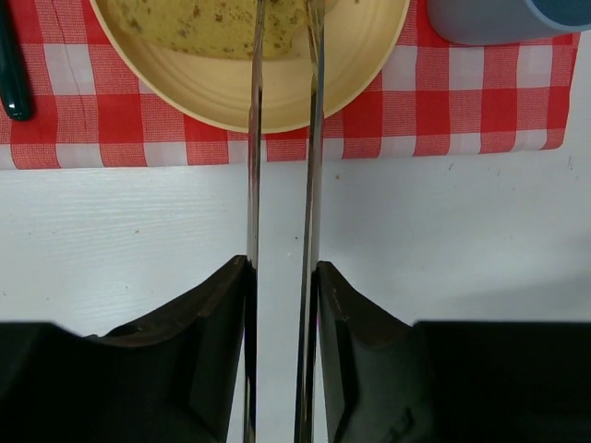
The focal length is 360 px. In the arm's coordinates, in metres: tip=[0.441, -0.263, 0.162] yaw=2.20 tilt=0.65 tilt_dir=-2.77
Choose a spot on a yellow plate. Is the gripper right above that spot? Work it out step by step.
Yellow plate: pixel (208, 89)
Where the gripper would land: (254, 202)
Error right in the image ≈ -0.031 m
Error up in the image ≈ 0.080 m
Image right, in the arm's axes = (cos(yaw), sin(yaw)) = (cos(2.20), sin(2.20)) = (-0.589, 0.808)
Image up, in the arm's axes = (-sin(yaw), cos(yaw)) = (-0.808, -0.589)
Move = error right × image right + error up × image up = -0.031 × (-0.589, 0.808) + 0.080 × (-0.808, -0.589) = (-0.046, -0.072) m
Goal = tip + move = (0.441, -0.263) + (-0.046, -0.072) = (0.395, -0.335) m
Length of the move = √((-0.046)² + (-0.072)²) = 0.085 m
Lined up (within 0.02 m)? 0.085 ≥ 0.02, so no
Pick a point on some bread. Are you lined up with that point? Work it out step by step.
Bread: pixel (210, 28)
Where the gripper would land: (254, 202)
Error right in the image ≈ -0.027 m
Error up in the image ≈ 0.119 m
Image right, in the arm's axes = (cos(yaw), sin(yaw)) = (cos(2.20), sin(2.20)) = (-0.589, 0.808)
Image up, in the arm's axes = (-sin(yaw), cos(yaw)) = (-0.808, -0.589)
Move = error right × image right + error up × image up = -0.027 × (-0.589, 0.808) + 0.119 × (-0.808, -0.589) = (-0.080, -0.092) m
Goal = tip + move = (0.441, -0.263) + (-0.080, -0.092) = (0.361, -0.355) m
Length of the move = √((-0.080)² + (-0.092)²) = 0.122 m
Lined up (within 0.02 m)? 0.122 ≥ 0.02, so no
